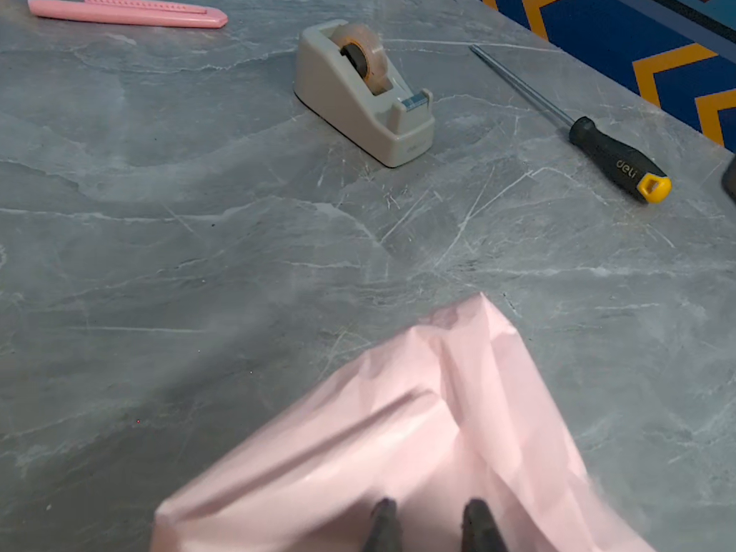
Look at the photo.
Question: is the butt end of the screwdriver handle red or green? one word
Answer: Yellow

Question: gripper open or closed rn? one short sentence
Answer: It's open, with a visible gap between the two dark tips.

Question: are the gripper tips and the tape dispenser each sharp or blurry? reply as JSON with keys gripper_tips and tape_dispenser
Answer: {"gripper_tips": "blurry", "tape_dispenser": "sharp"}

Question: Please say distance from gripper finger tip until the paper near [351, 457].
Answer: approx. 0.8 in

